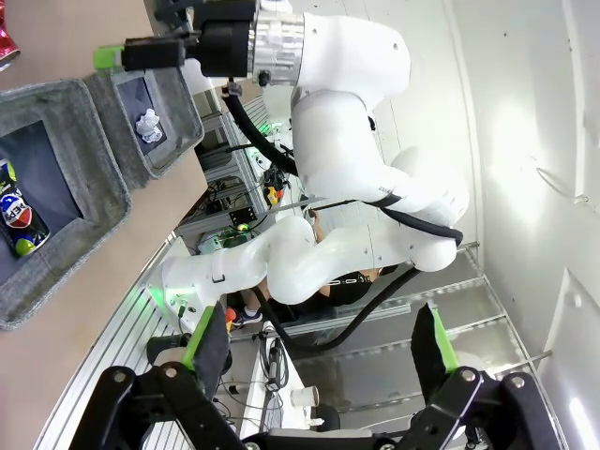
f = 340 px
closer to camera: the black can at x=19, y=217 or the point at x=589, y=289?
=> black can at x=19, y=217
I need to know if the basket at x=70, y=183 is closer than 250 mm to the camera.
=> No.
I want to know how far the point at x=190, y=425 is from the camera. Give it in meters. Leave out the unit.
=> 0.082
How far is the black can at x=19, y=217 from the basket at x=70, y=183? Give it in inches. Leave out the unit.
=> 5.9
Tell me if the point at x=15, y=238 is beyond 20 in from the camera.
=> No.
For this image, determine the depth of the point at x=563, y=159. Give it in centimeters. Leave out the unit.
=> 172.3
